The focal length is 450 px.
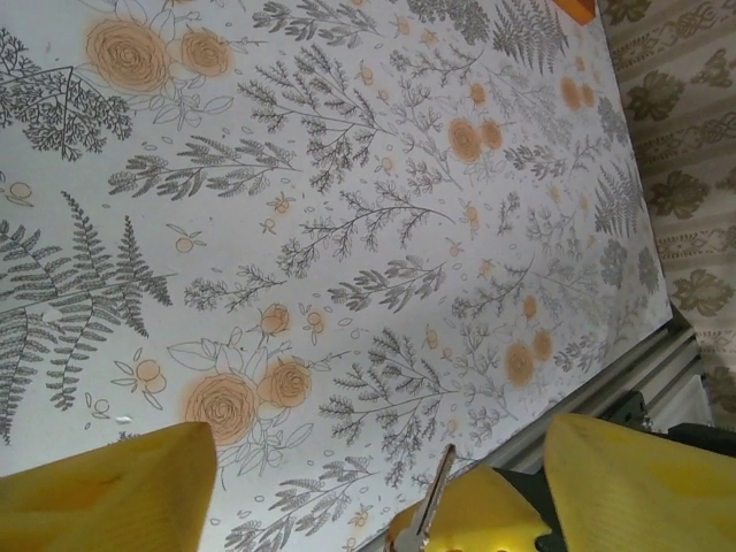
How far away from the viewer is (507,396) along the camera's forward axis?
0.38 metres

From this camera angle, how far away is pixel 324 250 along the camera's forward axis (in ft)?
0.95

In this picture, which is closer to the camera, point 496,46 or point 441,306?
point 441,306

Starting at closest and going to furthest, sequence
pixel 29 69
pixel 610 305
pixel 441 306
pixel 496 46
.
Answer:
1. pixel 29 69
2. pixel 441 306
3. pixel 496 46
4. pixel 610 305

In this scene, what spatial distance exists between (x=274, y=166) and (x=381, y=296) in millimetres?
112

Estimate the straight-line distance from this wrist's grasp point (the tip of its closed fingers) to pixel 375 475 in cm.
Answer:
21.9

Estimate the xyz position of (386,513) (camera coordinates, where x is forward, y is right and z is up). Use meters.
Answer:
(0.292, 0.010, -0.155)

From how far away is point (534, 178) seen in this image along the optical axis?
0.45m

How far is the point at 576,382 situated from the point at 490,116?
273mm

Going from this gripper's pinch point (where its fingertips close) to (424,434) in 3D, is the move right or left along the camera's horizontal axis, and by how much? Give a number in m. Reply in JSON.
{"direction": "right", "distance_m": 0.036}

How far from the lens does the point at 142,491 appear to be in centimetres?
6.7

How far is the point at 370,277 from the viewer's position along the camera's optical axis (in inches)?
12.24

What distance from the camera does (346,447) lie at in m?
0.28

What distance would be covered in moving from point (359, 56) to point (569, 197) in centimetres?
28.2

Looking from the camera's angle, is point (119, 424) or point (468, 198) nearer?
point (119, 424)

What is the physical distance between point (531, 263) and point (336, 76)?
0.24m

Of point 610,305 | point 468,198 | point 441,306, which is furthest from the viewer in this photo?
point 610,305

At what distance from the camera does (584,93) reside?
539mm

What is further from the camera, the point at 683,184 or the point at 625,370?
the point at 683,184

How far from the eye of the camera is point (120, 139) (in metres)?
0.23

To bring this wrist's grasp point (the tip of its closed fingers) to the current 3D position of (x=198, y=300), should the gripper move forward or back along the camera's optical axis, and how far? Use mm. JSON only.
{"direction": "forward", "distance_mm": 147}

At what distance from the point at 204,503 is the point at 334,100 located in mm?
279

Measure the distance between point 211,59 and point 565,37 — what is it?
0.45m

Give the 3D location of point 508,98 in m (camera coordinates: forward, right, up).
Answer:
(0.440, 0.135, 0.176)

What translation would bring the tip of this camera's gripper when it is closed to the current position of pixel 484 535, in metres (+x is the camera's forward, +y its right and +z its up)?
(0.023, 0.028, -0.034)

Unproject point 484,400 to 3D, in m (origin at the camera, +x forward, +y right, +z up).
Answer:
(0.362, 0.091, -0.100)

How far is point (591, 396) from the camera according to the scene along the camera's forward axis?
46.0 cm
